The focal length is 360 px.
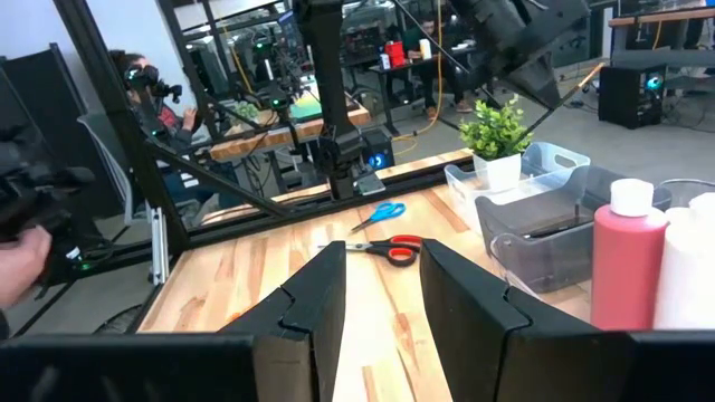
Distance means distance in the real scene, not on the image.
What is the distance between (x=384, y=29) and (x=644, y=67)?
94.14 inches

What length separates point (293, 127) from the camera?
1.78 metres

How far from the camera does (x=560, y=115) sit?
3785 mm

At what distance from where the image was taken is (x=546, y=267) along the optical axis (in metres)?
0.42

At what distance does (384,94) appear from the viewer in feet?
13.93

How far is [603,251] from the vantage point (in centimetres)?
31.1

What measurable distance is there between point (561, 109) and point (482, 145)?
387.9 centimetres

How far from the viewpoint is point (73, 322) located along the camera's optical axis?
7.235ft

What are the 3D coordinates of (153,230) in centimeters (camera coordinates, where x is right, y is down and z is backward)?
(-40.4, 6.0, -72.2)

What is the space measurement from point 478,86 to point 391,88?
13.519 ft

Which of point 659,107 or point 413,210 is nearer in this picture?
point 413,210

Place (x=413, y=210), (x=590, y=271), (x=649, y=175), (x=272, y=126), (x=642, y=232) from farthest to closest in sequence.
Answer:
(x=649, y=175) → (x=272, y=126) → (x=413, y=210) → (x=590, y=271) → (x=642, y=232)

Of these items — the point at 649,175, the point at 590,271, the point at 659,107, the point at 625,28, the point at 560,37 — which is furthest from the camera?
the point at 625,28

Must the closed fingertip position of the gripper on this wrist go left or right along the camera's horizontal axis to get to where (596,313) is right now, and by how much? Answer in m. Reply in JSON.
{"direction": "right", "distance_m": 0.218}

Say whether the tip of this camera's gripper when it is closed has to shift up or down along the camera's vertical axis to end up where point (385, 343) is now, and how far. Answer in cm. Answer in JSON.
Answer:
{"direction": "down", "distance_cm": 14.8}

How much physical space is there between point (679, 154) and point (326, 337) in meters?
3.26

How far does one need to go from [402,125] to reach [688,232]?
13.766 feet

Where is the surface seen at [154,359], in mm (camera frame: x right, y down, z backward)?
(-19, 15, -34)

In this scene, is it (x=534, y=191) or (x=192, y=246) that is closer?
(x=534, y=191)

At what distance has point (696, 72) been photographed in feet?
9.28

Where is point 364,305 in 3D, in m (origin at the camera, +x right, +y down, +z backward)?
(0.012, 0.142, -0.493)

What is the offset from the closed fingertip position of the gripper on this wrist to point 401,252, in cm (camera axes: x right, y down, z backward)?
(6.1, 6.4, -46.8)

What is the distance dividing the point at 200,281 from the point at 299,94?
6.005 feet

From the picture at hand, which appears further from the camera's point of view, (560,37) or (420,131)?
(420,131)

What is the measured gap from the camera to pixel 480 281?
78mm

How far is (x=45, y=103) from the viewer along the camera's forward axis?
3.26 m

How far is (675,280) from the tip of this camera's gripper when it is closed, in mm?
286
